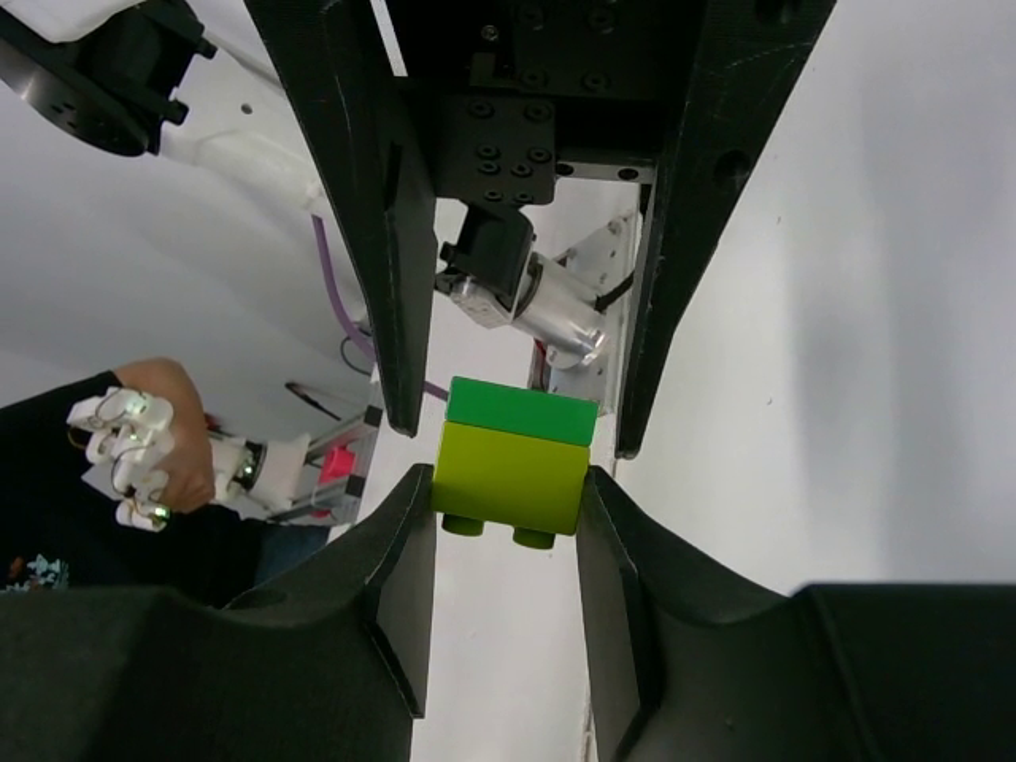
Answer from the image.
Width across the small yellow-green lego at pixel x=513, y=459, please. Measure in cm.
3.1

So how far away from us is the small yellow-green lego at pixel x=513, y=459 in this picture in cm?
13.2

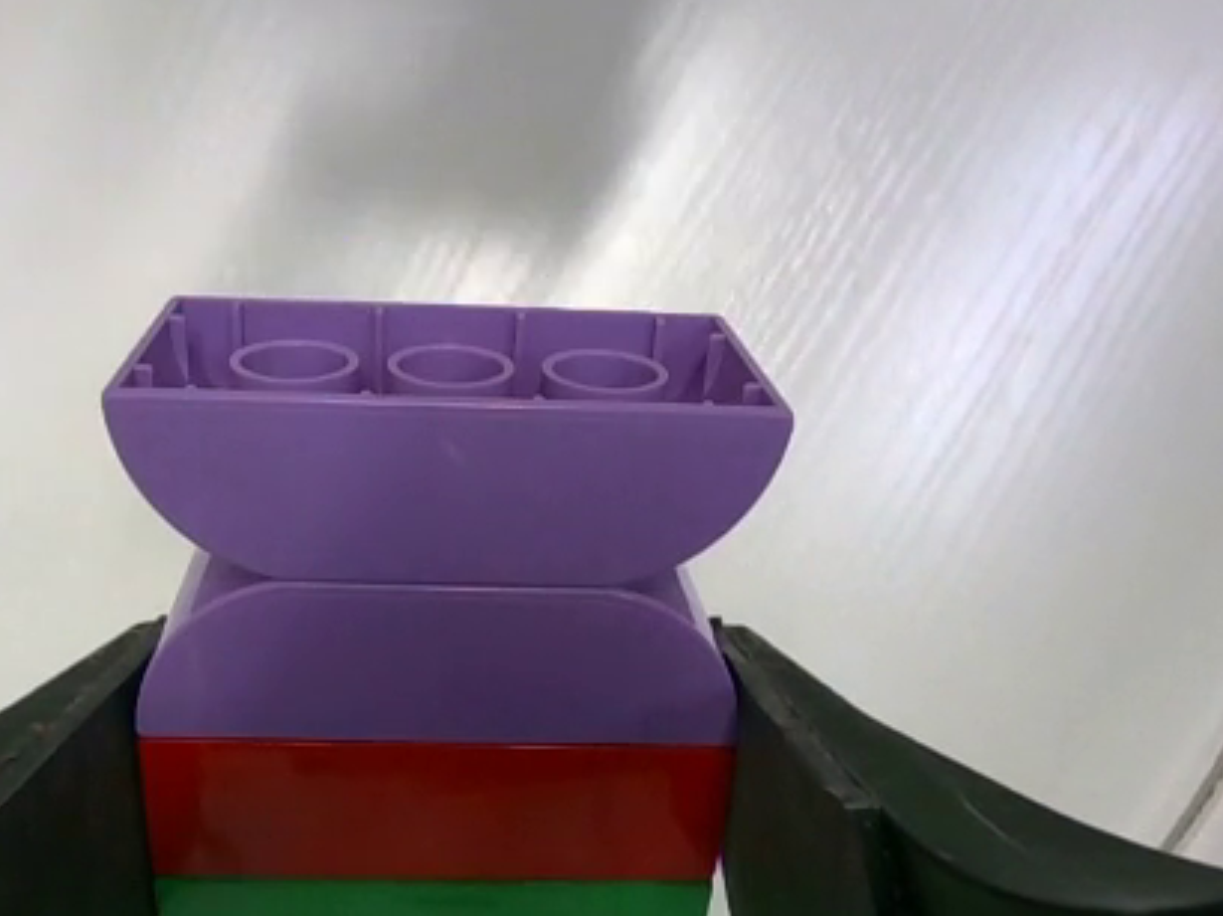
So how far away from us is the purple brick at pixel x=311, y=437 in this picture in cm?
10.7

